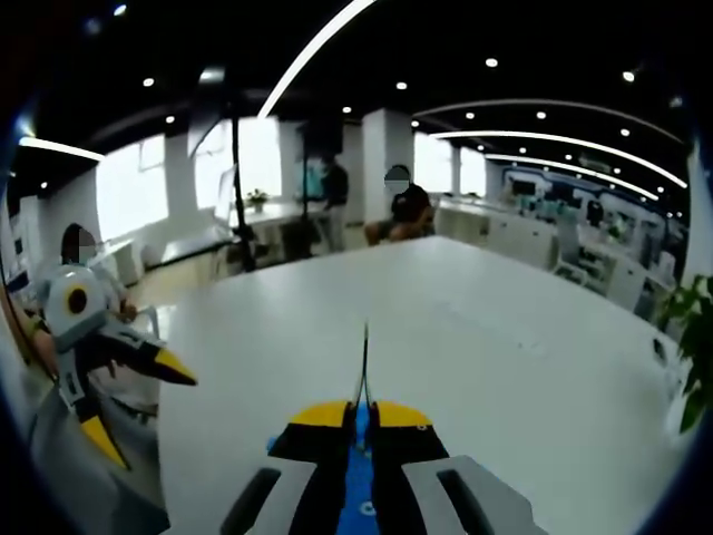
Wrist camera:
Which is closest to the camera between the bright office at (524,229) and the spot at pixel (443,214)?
Closer: the bright office at (524,229)
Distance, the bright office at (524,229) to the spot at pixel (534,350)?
Roughly 2.33 m in a straight line.
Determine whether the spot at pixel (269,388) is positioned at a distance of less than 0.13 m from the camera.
no
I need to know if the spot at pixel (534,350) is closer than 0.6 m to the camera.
yes
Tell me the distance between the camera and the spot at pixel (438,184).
Roughly 5.03 m from the viewpoint.
